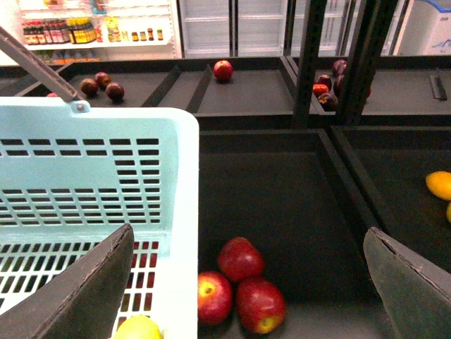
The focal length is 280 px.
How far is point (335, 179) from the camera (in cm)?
72.1
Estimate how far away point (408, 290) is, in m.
0.078
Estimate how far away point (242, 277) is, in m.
0.460
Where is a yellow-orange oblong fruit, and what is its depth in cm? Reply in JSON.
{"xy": [438, 185], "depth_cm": 68.6}
